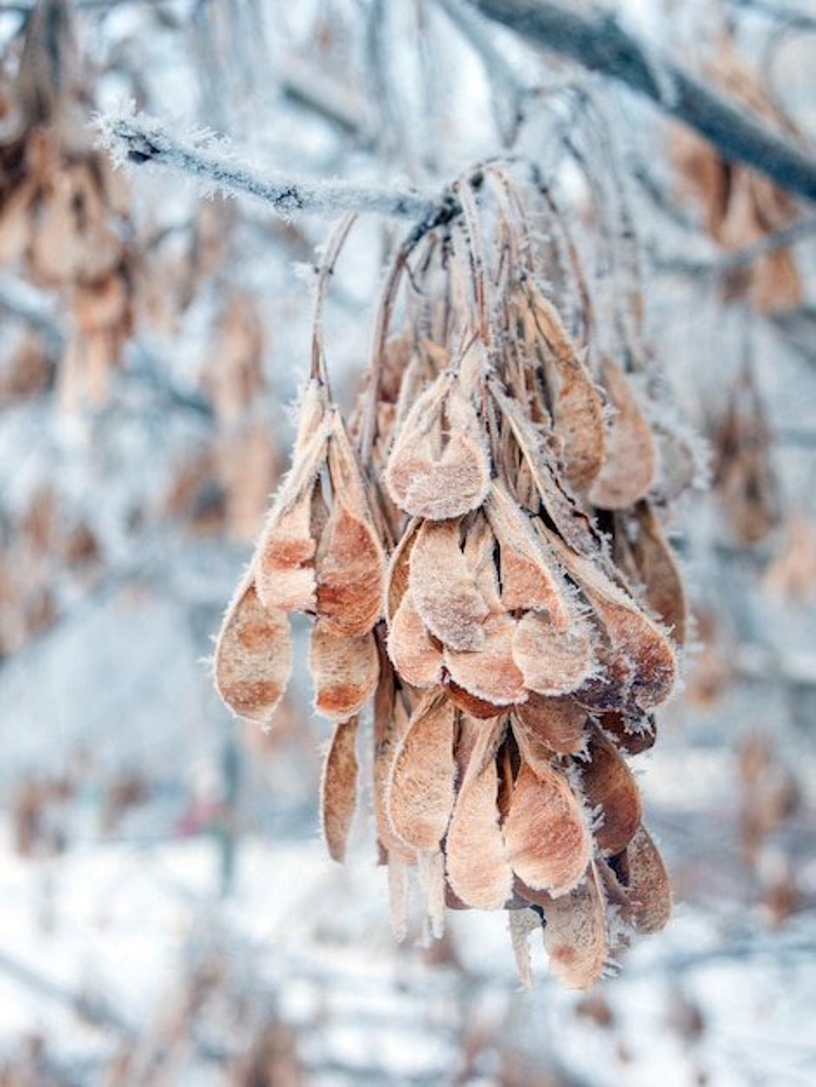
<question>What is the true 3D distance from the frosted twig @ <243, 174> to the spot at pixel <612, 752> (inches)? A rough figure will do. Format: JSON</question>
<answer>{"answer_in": 4}</answer>
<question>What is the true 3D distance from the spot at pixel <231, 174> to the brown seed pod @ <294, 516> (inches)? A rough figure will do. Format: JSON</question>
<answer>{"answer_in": 2}</answer>
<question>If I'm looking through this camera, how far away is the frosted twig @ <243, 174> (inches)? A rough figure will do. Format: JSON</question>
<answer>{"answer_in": 9}</answer>
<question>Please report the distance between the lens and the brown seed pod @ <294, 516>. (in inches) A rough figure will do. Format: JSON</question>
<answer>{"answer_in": 9}</answer>
